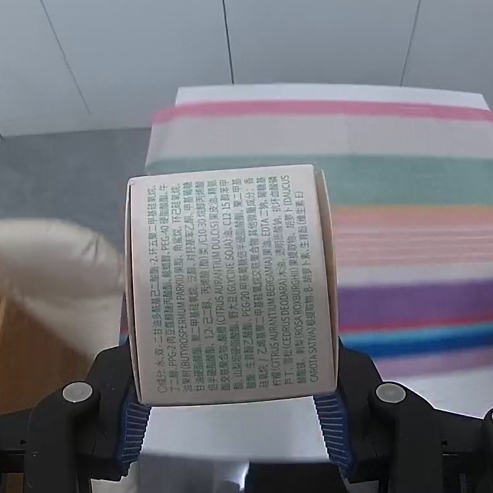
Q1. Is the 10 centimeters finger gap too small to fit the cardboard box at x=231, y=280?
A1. No.

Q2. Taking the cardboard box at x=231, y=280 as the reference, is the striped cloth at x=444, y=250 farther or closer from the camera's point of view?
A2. Farther.

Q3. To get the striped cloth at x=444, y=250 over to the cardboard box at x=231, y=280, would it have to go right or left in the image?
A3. Left.

